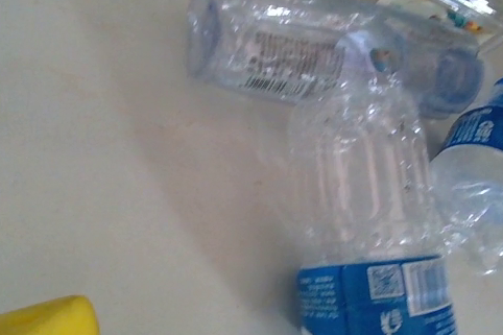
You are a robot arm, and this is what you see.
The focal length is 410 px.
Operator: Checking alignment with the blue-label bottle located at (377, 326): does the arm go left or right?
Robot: Right
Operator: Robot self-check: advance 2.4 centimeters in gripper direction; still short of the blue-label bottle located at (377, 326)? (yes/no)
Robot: Yes
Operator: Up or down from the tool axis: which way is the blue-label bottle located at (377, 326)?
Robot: Down
